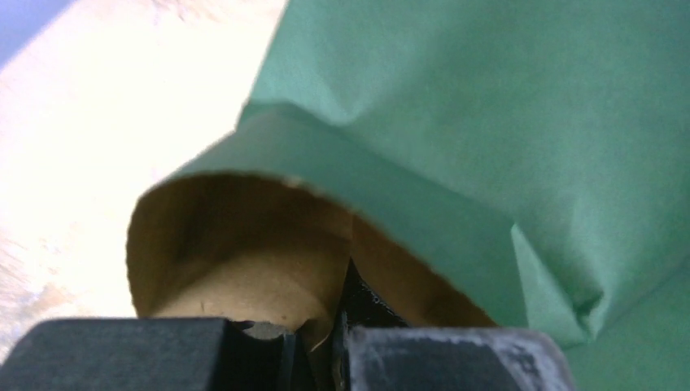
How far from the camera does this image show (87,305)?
249mm

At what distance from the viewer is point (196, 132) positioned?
27.8cm

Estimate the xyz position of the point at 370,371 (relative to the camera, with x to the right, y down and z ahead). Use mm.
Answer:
(2, 15, 30)

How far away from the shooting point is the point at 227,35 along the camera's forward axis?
298 millimetres

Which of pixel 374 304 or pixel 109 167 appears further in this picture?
pixel 109 167

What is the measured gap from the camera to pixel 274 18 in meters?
0.30

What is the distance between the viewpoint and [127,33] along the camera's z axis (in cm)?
30.2

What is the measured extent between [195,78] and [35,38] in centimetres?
15.4

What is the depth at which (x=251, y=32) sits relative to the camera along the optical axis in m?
0.30

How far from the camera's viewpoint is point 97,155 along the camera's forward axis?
0.28 meters

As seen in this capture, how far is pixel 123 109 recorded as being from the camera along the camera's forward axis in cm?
28.5

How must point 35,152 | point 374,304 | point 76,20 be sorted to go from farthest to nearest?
point 76,20, point 35,152, point 374,304

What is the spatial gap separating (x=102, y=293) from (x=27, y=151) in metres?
0.14

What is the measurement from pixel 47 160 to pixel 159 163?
9.2 centimetres

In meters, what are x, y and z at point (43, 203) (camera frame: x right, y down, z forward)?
(-0.237, 0.003, 0.268)

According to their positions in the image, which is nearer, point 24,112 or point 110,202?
point 110,202

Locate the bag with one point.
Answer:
[489, 122]

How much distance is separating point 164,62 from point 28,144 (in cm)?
12.6
